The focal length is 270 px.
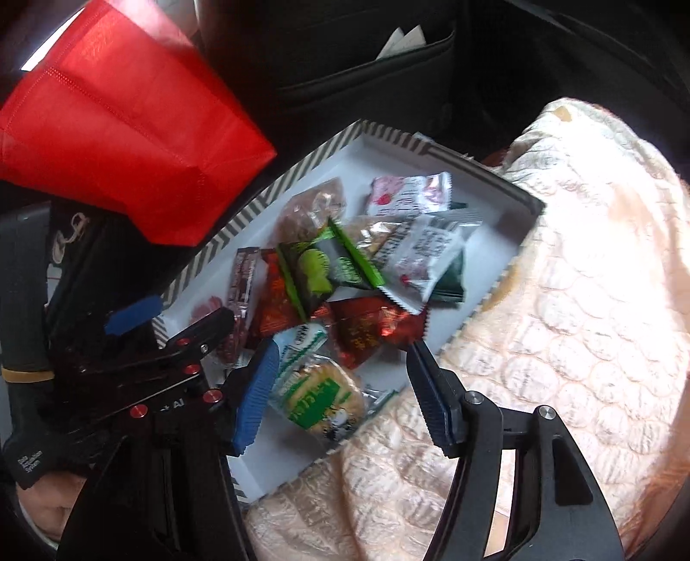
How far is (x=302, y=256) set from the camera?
0.574 ft

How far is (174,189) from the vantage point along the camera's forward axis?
0.203 metres

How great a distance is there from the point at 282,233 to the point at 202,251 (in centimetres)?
9.3

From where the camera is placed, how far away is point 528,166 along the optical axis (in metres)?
0.223

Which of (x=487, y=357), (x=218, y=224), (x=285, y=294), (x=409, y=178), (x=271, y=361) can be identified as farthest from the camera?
(x=218, y=224)

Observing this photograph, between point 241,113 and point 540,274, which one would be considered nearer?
point 540,274

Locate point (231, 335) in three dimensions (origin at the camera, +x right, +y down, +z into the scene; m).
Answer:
(-0.084, 0.041, 0.186)

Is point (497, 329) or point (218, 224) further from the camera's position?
point (218, 224)

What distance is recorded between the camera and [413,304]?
152 mm

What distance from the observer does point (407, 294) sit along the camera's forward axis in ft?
0.513

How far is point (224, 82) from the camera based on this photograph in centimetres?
21.4

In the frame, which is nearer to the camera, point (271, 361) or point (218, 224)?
point (271, 361)

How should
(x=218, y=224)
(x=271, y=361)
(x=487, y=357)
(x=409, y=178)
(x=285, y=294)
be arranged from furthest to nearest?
(x=218, y=224)
(x=409, y=178)
(x=285, y=294)
(x=487, y=357)
(x=271, y=361)

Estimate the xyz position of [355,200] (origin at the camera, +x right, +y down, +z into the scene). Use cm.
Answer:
(1.4, -8.0, 25.4)

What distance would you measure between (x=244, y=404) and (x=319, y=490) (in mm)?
132

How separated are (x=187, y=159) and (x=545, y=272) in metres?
0.316

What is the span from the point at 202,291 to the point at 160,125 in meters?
0.181

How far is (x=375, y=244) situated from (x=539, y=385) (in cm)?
15.6

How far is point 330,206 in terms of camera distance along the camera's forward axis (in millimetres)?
220

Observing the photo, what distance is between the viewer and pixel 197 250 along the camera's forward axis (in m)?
0.268

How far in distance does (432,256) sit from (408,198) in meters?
0.076

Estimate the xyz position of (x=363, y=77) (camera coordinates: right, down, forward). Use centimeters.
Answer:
(2.6, -24.8, 25.2)

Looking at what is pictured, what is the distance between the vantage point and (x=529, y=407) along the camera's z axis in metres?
0.123
